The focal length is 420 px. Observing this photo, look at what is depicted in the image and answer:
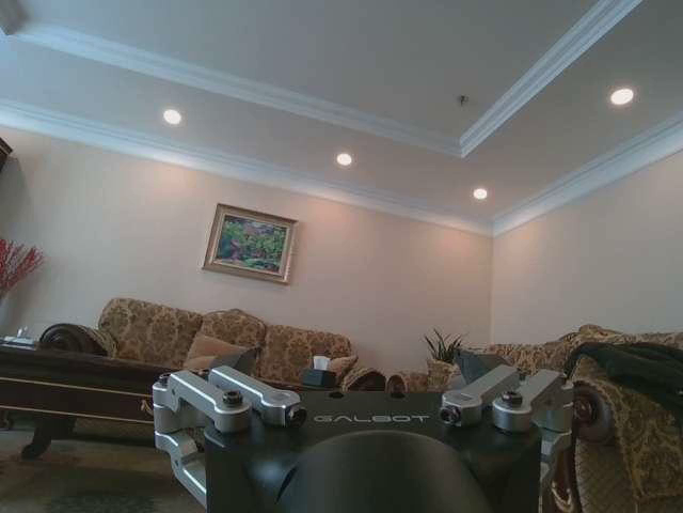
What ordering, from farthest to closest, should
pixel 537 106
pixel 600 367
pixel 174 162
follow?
pixel 174 162
pixel 537 106
pixel 600 367

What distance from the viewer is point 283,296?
152.99 inches

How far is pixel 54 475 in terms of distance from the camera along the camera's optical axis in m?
1.77

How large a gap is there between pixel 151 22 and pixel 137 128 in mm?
1290

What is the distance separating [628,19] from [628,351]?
1716 mm

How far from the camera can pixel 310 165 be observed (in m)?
4.04

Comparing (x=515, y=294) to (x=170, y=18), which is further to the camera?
(x=515, y=294)

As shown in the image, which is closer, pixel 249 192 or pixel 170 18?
pixel 170 18

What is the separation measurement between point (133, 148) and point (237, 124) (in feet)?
3.63

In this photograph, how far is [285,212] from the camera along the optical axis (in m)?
4.10

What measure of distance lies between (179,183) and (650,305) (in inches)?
151.33

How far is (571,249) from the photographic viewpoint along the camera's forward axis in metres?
3.50

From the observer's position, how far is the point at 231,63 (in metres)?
3.00

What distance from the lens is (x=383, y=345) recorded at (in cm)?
400.9

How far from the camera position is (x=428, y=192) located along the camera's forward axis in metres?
4.27

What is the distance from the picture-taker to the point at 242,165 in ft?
13.40

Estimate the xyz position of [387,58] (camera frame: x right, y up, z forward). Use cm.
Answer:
(33.2, 132.8, 275.0)

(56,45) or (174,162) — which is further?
(174,162)

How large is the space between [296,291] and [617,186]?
2767mm

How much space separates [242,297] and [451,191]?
2291 mm

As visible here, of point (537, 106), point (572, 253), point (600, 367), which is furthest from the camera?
point (572, 253)

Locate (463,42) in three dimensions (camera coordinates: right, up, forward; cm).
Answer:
(77.0, 132.7, 253.9)

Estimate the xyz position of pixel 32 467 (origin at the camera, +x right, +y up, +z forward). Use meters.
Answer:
(-1.347, -0.919, 1.827)
